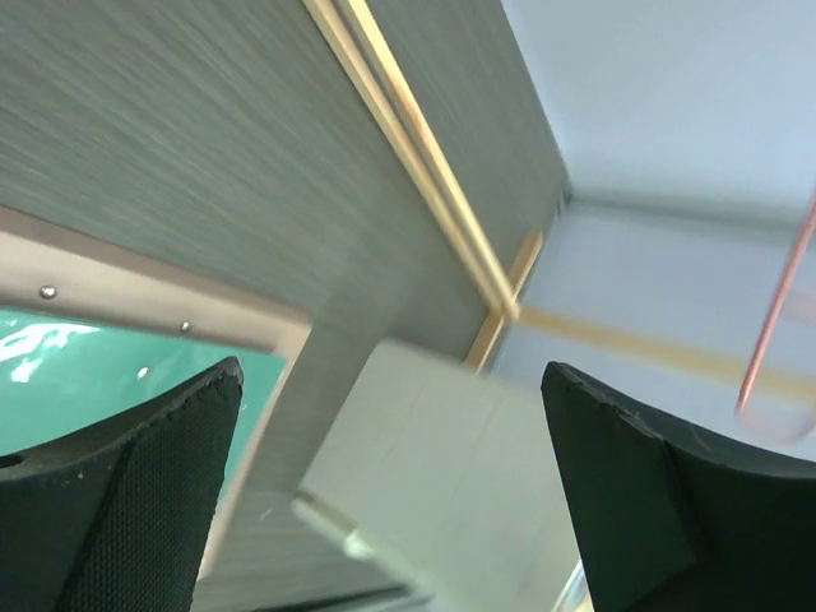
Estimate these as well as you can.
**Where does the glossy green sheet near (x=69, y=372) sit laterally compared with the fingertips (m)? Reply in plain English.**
It comes to 0.187 m to the left.

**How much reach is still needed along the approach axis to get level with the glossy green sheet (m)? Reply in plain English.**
Looks like 0.070 m.

